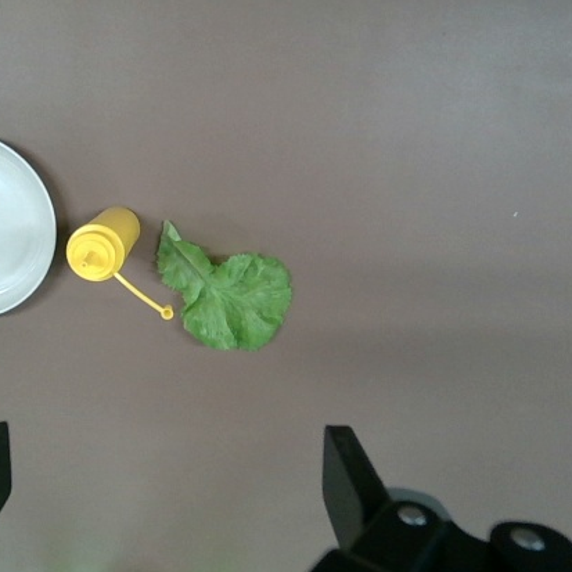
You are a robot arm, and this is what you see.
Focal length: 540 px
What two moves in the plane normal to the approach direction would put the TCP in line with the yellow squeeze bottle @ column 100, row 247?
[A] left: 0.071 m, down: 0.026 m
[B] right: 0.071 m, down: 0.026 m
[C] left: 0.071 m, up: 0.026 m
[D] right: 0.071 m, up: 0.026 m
C

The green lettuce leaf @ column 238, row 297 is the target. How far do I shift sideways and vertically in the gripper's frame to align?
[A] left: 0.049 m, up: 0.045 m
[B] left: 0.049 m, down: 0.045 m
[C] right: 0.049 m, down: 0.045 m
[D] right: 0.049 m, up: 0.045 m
C

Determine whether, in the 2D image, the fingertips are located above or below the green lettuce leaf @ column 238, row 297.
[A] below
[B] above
A

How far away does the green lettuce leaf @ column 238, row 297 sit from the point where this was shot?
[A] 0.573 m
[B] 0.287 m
A

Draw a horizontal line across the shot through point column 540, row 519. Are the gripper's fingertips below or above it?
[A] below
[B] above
B

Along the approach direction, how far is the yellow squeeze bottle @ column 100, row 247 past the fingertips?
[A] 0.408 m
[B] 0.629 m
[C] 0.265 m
C

